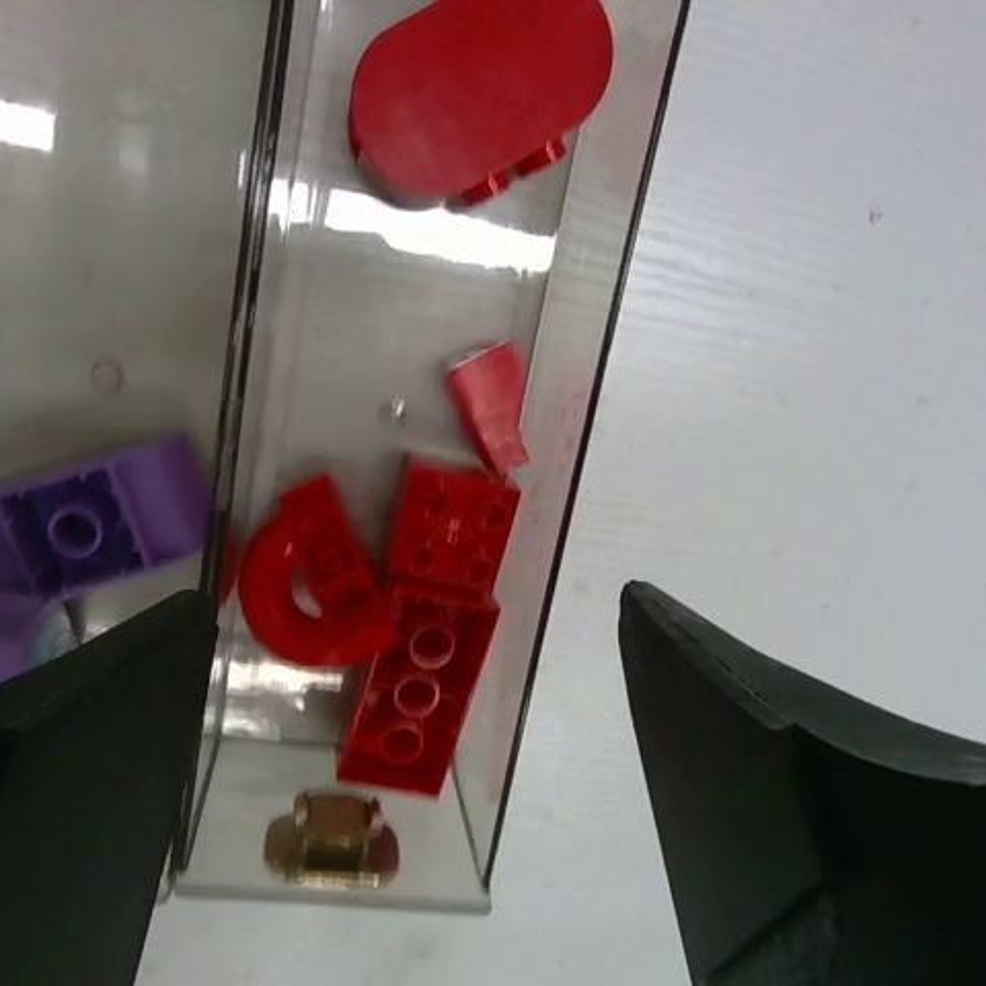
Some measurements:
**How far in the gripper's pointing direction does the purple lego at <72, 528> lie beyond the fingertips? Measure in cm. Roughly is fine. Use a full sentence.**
The fingertips would draw level with the purple lego at <72, 528> after a forward move of 5 centimeters.

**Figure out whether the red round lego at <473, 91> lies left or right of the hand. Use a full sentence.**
To center on the red round lego at <473, 91>, the arm must translate right.

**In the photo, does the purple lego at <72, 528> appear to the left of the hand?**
yes

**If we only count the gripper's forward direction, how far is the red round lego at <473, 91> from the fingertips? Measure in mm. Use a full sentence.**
Counting only the direction the gripper points, the red round lego at <473, 91> is ahead of the jaw tips by 106 millimeters.

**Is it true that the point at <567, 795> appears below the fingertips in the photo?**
Yes.

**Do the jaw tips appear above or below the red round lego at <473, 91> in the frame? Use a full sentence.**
The jaw tips appear below the red round lego at <473, 91> in the frame.

